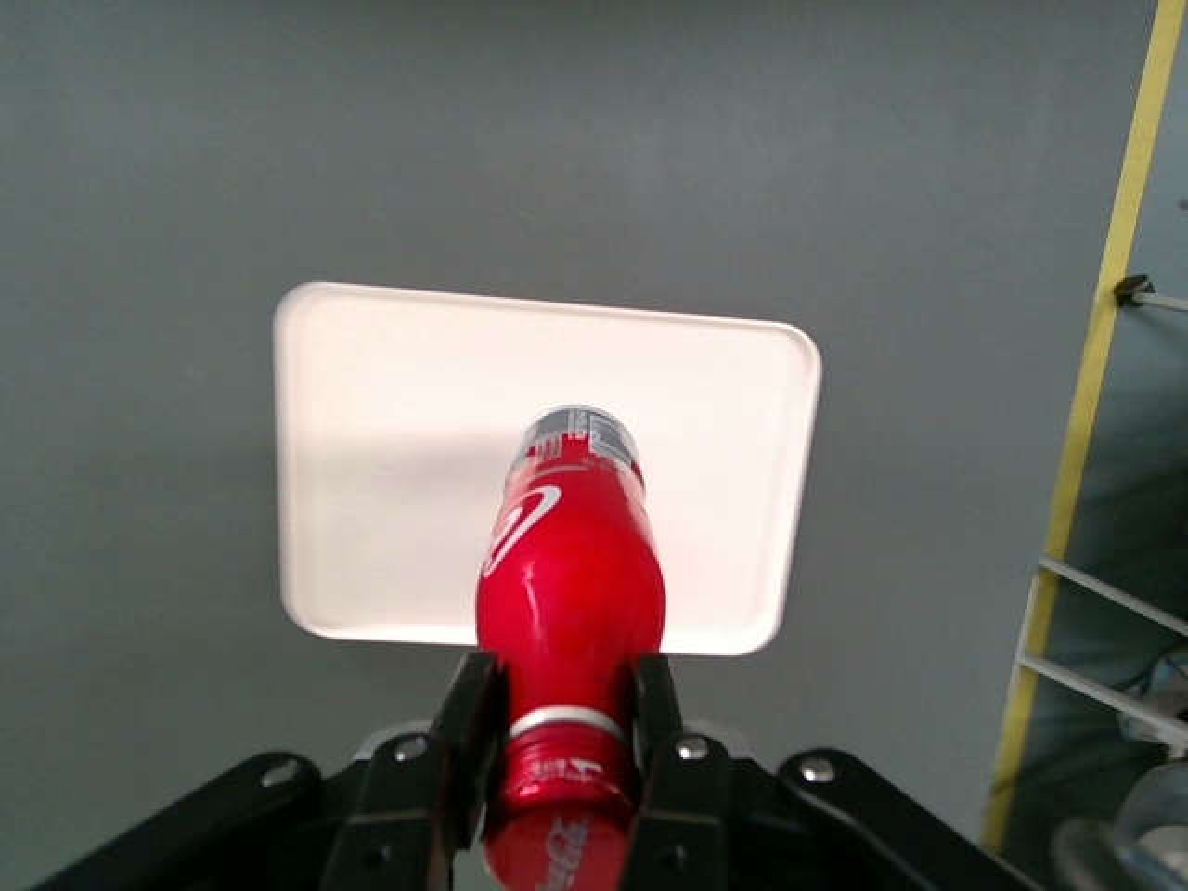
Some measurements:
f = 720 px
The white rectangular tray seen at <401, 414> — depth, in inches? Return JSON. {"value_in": 20.4}
